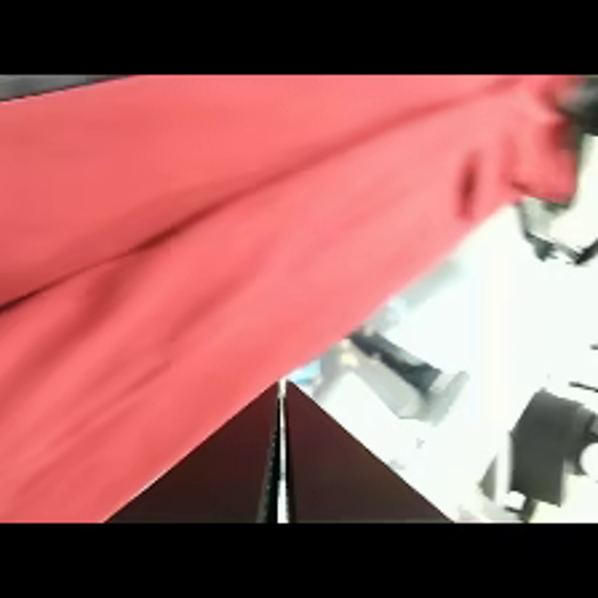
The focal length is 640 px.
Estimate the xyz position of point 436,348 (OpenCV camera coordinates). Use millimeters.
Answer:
(155, 38, 631)

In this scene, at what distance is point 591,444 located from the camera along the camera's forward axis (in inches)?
29.63

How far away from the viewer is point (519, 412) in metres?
0.797

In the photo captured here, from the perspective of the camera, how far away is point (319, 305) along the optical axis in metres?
0.445

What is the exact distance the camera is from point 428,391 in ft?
2.096

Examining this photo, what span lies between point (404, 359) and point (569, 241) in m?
0.379

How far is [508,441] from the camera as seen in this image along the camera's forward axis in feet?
2.595

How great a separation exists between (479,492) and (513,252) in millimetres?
277

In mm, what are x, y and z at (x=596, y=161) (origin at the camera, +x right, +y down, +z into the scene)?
(389, -182, 786)

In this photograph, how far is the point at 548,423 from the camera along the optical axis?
77.7cm

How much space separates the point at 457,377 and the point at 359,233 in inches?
11.84

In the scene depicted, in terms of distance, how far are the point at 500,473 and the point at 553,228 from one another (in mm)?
316

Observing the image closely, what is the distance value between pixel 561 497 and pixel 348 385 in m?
0.438

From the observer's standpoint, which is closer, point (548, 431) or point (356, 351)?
point (356, 351)

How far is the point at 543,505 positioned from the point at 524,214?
1.227 feet

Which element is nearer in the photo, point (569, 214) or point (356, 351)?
point (356, 351)

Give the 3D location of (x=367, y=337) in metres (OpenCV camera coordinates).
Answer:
(0.070, 0.023, 0.513)

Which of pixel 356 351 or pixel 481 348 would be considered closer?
pixel 356 351

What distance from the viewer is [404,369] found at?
58.6 centimetres

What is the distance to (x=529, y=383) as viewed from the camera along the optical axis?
84.8 centimetres

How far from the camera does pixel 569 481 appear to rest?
78.2 cm
